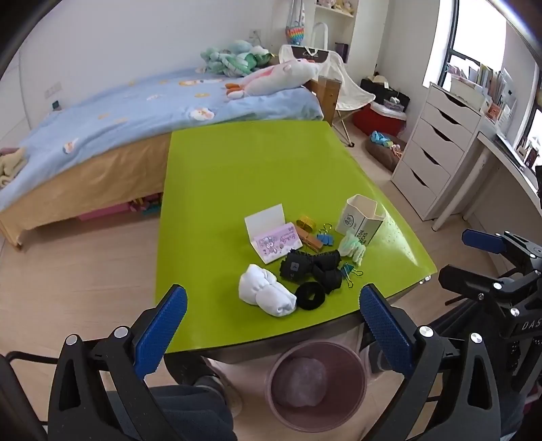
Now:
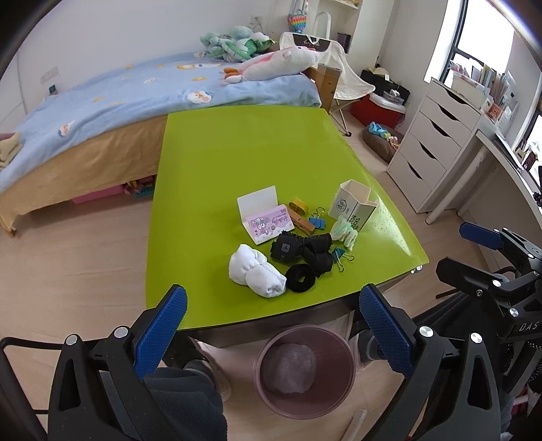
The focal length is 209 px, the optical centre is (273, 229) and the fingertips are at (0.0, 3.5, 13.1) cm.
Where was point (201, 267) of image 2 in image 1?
[210, 287]
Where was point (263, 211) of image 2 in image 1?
[271, 229]
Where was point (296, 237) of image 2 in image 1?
[305, 255]
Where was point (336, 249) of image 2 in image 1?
[345, 265]
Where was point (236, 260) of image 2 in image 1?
[245, 281]
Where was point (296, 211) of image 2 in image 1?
[304, 228]
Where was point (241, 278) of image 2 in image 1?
[251, 298]
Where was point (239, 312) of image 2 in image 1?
[249, 332]
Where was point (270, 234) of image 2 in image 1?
[278, 253]
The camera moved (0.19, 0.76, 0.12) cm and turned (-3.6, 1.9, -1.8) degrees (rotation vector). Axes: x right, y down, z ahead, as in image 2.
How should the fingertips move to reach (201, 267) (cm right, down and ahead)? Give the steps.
In image 1: (210, 287)
Lens distortion: small
Corrected for the turn = (210, 287) rotated by (3.6, -1.9, 1.8) degrees = (202, 272)
Parallax in y = 272 − 267 = 5 px, too small to triangulate
Depth ≈ 25.9 cm
Right of the camera ≈ -9.4 cm
Down from the camera ≈ 4.9 cm
From the fingertips = (right, down, depth) − fingertips = (-9.4, 4.9, 25.9) − (0.0, 3.5, 13.1) = (-9.4, 1.4, 12.8) cm
Between the fingers? no
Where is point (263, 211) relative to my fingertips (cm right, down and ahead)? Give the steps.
In image 1: (271, 229)
Lens distortion: small
Corrected for the turn = (271, 229) rotated by (3.6, -1.9, 1.8) degrees = (264, 216)
Parallax in y = 216 − 211 = 5 px, too small to triangulate
Depth ≈ 30.7 cm
Right of the camera = (x − centre x) × depth ÷ focal length = (263 − 273) × 30.7 ÷ 209 = -1.5 cm
Down from the camera = (y − centre y) × depth ÷ focal length = (211 − 229) × 30.7 ÷ 209 = -2.6 cm
From the fingertips = (right, down, depth) − fingertips = (-1.5, -2.6, 30.7) − (0.0, 3.5, 13.1) = (-1.5, -6.1, 17.6) cm
Between the fingers? no
